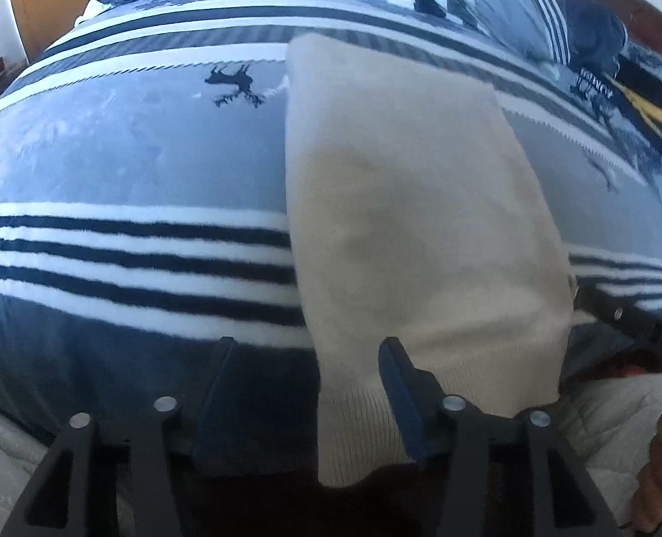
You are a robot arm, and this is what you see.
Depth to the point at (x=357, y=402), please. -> 0.139 m
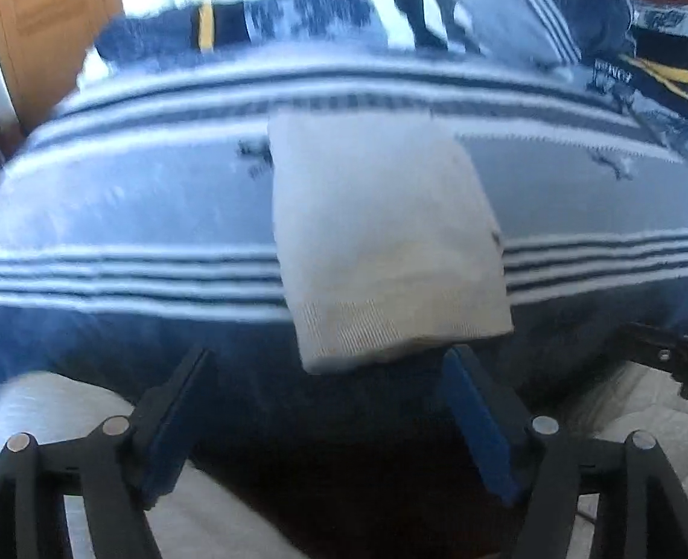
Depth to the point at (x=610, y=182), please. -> 0.495 m
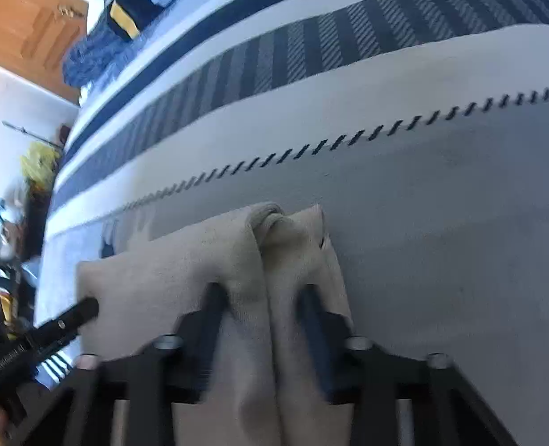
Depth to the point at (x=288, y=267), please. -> 0.127 m
